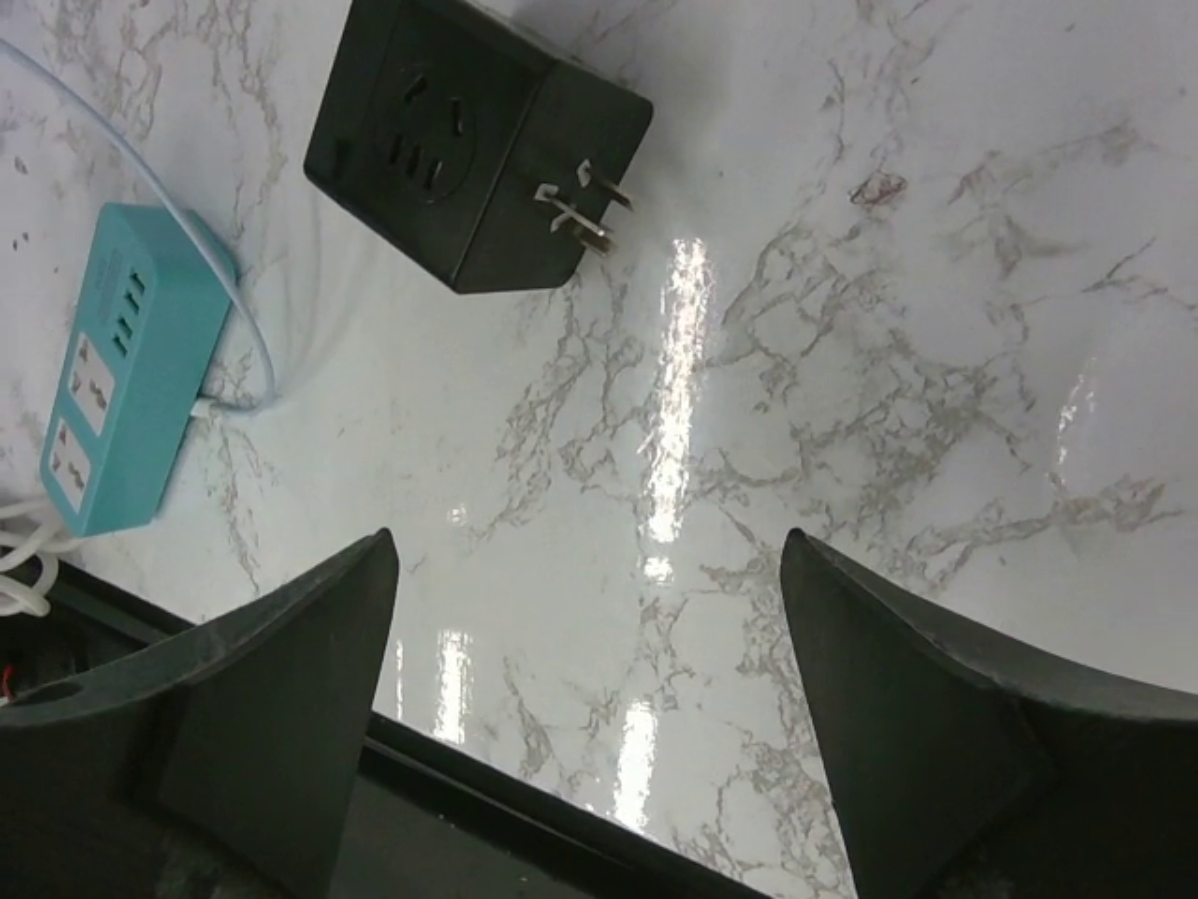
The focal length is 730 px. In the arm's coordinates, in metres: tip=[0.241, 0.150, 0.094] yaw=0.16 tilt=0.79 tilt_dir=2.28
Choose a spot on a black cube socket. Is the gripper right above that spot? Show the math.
Black cube socket: at (468, 141)
Going straight down, the gripper lands at: (719, 467)
Gap right in the image ≈ -0.042 m
Gap up in the image ≈ 0.086 m
Image right, in the arm's axes = (cos(yaw), sin(yaw)) = (cos(0.16), sin(0.16)) = (0.987, 0.159)
Image up, in the arm's axes = (-sin(yaw), cos(yaw)) = (-0.159, 0.987)
Move = gap right * image right + gap up * image up = -0.042 * (0.987, 0.159) + 0.086 * (-0.159, 0.987) = (-0.055, 0.078) m
Goal = tip + move = (0.241, 0.150) + (-0.055, 0.078) = (0.186, 0.228) m
Length of the move = sqrt((-0.055)^2 + 0.078^2) = 0.095 m
Lined up (within 0.02 m)? 0.095 >= 0.02, so no
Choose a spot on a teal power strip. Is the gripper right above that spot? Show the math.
Teal power strip: at (152, 309)
Going straight down, the gripper lands at: (719, 467)
Gap right in the image ≈ -0.213 m
Gap up in the image ≈ 0.048 m
Image right, in the arm's axes = (cos(yaw), sin(yaw)) = (cos(0.16), sin(0.16)) = (0.987, 0.159)
Image up, in the arm's axes = (-sin(yaw), cos(yaw)) = (-0.159, 0.987)
Move = gap right * image right + gap up * image up = -0.213 * (0.987, 0.159) + 0.048 * (-0.159, 0.987) = (-0.218, 0.014) m
Goal = tip + move = (0.241, 0.150) + (-0.218, 0.014) = (0.023, 0.164) m
Length of the move = sqrt((-0.218)^2 + 0.014^2) = 0.218 m
Lined up (within 0.02 m)? 0.218 >= 0.02, so no
